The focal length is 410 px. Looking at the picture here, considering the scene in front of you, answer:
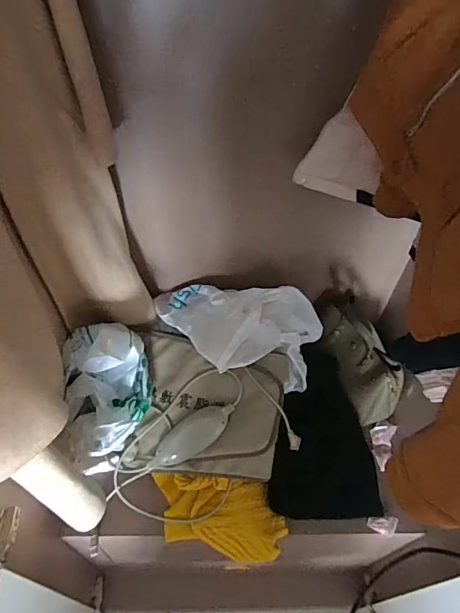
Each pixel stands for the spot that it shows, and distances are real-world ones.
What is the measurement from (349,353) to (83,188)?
63.7cm

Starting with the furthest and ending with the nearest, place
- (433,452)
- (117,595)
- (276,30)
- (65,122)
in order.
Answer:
(117,595) → (276,30) → (65,122) → (433,452)

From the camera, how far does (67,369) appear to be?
2.363 ft

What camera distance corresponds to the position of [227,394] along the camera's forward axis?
811mm

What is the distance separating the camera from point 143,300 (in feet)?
2.900

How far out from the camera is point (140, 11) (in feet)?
1.835

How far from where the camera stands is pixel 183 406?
0.825 m

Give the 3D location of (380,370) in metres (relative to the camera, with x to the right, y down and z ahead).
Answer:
(0.311, 0.133, 0.857)

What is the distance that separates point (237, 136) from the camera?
2.390ft

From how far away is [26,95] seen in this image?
1.634ft

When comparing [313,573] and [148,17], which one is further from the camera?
[313,573]

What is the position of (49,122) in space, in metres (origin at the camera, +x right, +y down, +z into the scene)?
(-0.233, -0.238, 0.535)

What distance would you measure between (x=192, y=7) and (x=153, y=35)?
0.209 feet

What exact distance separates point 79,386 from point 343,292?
0.599 m

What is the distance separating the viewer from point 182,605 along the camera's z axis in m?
1.040

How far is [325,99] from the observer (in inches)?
26.80

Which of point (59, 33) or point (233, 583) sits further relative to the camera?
point (233, 583)

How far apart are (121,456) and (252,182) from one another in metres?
0.586

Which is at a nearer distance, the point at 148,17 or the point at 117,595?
the point at 148,17

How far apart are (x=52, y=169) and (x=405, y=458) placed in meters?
0.556

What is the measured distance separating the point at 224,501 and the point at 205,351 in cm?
29.0

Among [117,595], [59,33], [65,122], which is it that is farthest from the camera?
[117,595]

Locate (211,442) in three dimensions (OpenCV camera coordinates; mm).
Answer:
(-36, 263, 804)
